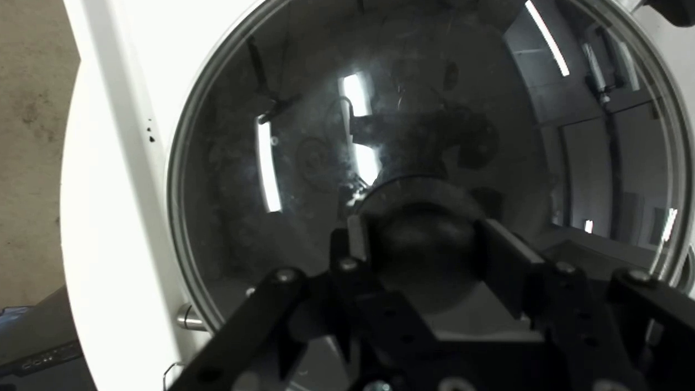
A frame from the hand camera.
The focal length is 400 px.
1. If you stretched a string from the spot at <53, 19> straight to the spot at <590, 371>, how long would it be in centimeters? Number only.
145.3
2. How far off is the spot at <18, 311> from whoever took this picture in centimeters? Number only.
139.3
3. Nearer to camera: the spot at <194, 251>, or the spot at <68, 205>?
spot at <194, 251>
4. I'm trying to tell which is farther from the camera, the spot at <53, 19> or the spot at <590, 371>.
spot at <53, 19>
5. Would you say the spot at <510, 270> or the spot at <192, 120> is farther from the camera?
spot at <192, 120>
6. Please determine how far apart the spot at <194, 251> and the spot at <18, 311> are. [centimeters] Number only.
161.9
